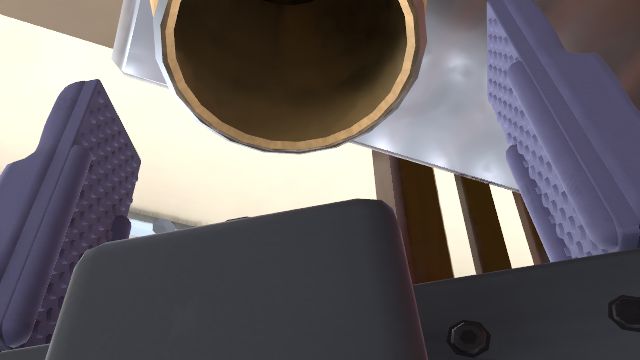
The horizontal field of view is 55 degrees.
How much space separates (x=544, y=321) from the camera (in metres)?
0.068

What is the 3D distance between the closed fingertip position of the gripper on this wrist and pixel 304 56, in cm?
8.8

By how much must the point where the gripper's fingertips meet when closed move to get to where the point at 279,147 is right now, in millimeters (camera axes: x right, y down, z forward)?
(-7, 14, 34)

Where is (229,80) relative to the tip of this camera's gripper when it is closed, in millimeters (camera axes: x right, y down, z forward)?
(-27, -12, 64)

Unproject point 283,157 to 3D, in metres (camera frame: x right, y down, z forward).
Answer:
(-0.060, -0.037, 1.008)

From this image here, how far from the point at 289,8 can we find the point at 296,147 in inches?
3.16

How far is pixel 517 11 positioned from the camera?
13.5 centimetres

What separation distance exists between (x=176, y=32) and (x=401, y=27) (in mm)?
77

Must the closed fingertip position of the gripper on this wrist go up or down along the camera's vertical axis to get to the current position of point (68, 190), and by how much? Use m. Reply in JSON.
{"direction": "down", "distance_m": 0.026}

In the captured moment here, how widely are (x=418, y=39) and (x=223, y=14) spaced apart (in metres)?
0.095

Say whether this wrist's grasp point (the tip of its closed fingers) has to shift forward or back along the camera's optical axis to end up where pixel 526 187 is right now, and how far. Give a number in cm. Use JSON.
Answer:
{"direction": "back", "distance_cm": 2.8}

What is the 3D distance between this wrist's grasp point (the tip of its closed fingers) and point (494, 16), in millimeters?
50

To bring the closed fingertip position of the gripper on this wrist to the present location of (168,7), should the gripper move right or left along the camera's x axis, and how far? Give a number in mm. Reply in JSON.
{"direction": "left", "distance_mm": 34}

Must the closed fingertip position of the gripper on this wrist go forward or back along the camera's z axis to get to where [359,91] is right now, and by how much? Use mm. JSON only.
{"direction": "forward", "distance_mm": 52}

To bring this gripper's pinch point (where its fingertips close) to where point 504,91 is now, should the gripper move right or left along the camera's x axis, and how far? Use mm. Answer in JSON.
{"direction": "right", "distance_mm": 47}

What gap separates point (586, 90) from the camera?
0.362 feet

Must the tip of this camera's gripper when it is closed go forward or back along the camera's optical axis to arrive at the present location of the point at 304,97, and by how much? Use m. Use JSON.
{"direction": "forward", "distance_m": 0.067}

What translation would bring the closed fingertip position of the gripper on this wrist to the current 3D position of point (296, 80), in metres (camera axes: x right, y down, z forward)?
(-0.004, -0.014, 0.077)

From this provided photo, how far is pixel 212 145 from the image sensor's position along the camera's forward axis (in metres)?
0.984

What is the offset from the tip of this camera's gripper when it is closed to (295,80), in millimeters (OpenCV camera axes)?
(-4, -14, 77)
